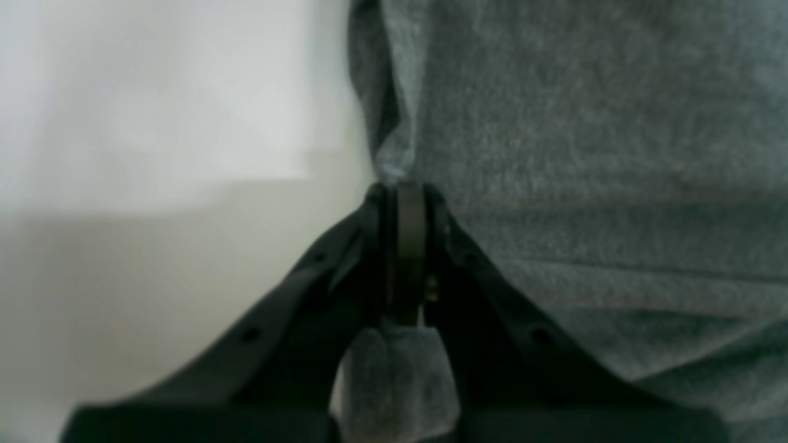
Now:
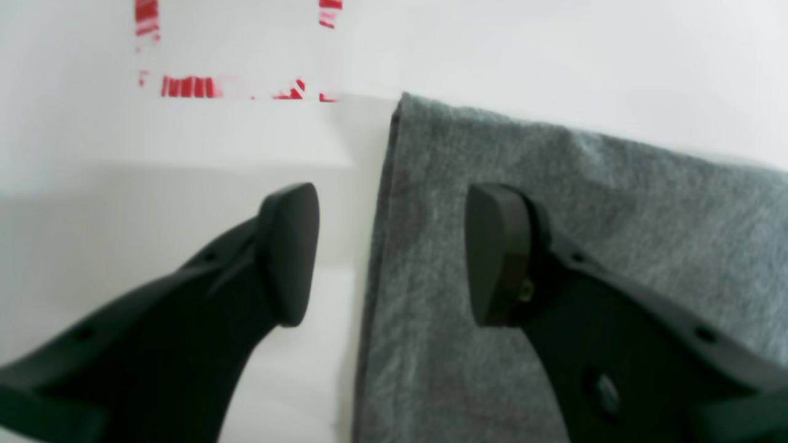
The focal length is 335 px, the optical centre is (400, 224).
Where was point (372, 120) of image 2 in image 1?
out of view
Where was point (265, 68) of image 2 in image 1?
out of view
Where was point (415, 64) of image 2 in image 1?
out of view
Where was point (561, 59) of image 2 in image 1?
out of view
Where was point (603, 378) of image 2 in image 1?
on the gripper
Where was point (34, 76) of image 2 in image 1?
out of view
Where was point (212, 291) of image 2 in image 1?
on the gripper
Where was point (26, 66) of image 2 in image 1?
out of view
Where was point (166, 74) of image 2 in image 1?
out of view
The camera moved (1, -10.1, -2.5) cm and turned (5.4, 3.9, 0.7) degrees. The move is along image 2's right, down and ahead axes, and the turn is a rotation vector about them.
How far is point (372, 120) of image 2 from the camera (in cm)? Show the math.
Same point in image 1: out of view, so can't triangulate
Depth by eye ≈ 14.0 cm
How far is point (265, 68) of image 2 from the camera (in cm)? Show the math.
Same point in image 1: out of view, so can't triangulate
Depth by eye ≈ 13.8 cm
